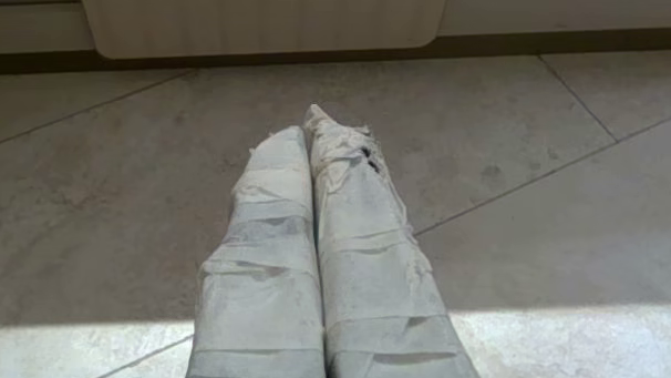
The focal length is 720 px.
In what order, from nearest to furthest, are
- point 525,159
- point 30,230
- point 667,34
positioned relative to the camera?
point 30,230 < point 525,159 < point 667,34

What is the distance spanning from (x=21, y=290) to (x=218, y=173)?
26.1 centimetres

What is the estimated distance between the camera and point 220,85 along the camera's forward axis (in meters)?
0.923

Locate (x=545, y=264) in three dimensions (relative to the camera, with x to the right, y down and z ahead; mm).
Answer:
(226, 82, 817)

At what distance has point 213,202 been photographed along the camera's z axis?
2.725 feet

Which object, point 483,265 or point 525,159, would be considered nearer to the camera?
point 483,265

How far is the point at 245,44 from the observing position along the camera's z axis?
2.880ft

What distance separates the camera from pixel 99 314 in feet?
2.449

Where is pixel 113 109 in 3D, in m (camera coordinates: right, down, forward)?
(-0.286, -0.103, 0.893)

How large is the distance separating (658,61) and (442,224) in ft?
1.291

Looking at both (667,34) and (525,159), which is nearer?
(525,159)

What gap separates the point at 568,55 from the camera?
3.213 feet

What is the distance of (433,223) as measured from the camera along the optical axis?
0.834 m

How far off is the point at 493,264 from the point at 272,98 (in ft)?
1.109

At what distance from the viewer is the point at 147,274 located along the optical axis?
0.776 m

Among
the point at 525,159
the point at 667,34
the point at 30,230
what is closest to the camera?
the point at 30,230

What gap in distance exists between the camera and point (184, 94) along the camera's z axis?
2.987 feet

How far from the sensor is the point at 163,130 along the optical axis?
88.1cm

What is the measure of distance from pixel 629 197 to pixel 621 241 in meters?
0.060

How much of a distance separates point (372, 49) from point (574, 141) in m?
0.269

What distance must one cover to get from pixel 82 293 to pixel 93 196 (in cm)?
12.3

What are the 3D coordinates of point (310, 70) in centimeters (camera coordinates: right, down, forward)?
(-3.6, -15.6, 94.4)

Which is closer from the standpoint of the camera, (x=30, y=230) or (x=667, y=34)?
(x=30, y=230)
